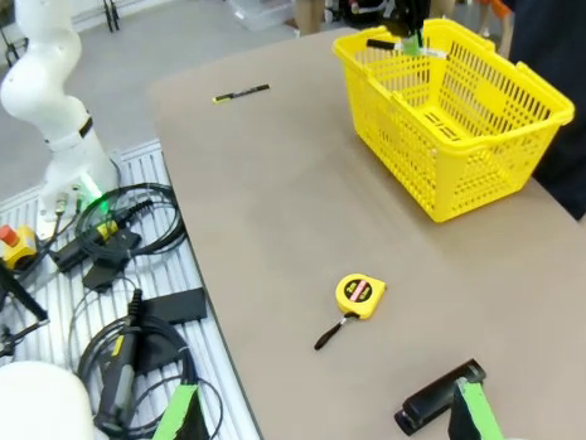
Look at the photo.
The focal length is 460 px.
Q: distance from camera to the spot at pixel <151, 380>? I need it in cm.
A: Somewhere near 71.1 cm.
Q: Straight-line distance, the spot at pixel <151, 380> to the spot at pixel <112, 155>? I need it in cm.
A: That's roughly 65.3 cm.
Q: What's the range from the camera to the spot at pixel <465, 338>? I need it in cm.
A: Depth: 56.0 cm.
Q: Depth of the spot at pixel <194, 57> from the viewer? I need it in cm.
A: It's 309.2 cm away.
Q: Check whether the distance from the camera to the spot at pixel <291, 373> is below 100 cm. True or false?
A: true
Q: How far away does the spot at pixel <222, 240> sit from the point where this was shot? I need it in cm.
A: I'd estimate 71.7 cm.
